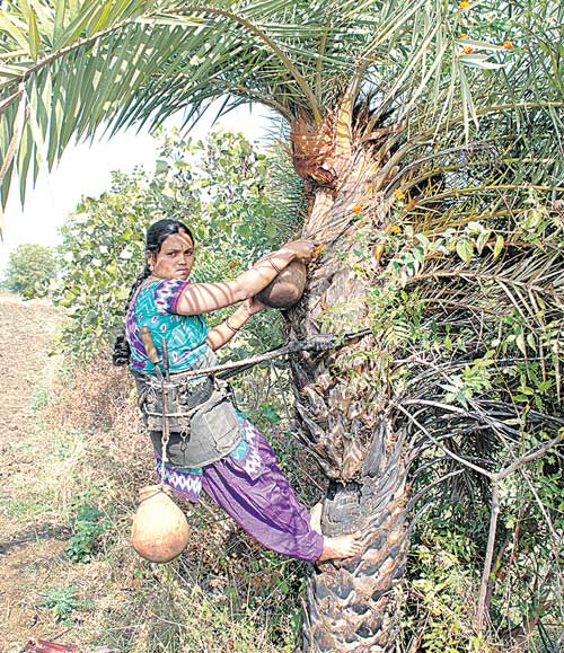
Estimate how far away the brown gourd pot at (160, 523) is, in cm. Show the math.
Endpoints: (159, 484), (159, 563)
True size: about 31.2 cm
Apparent size = 563 - 484 = 79 px
Focal length: about 670 px
Distance from the camera = focal length * true size / apparent size = 670 * 31.2 / 79 = 264.6 cm
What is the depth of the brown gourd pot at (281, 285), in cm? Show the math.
Endpoints: (264, 305), (306, 265)
True size: about 25.3 cm
Apparent size = sqrt((306 - 264)^2 + (305 - 265)^2) = 58 px
Distance from the camera = focal length * true size / apparent size = 670 * 25.3 / 58 = 292.3 cm
